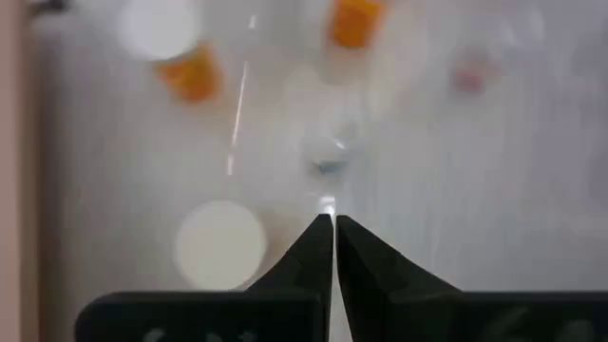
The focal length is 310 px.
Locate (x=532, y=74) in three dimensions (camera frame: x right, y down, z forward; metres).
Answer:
(0.195, -0.086, 0.263)

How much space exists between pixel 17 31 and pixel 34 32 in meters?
0.059

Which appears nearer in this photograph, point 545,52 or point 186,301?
point 186,301

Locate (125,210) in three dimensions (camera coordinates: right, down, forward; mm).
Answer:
(-128, 26, 216)

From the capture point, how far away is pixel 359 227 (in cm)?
9.3

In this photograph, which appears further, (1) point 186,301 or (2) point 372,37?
(2) point 372,37

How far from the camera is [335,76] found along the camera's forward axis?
24.7 centimetres

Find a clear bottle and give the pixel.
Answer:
(331, 151)

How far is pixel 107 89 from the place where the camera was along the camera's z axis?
0.229m

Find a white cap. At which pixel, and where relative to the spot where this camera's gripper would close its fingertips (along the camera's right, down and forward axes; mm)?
(220, 244), offset (-54, 17, 46)

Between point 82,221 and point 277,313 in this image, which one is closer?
point 277,313

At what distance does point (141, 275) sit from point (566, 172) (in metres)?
0.337

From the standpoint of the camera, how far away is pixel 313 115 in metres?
0.240

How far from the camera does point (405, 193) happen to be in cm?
23.5

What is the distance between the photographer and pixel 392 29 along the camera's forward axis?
0.849 feet

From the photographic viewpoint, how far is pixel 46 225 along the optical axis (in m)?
0.209

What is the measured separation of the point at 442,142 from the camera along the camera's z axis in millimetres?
245

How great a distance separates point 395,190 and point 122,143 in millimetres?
206

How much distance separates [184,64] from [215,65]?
0.204ft
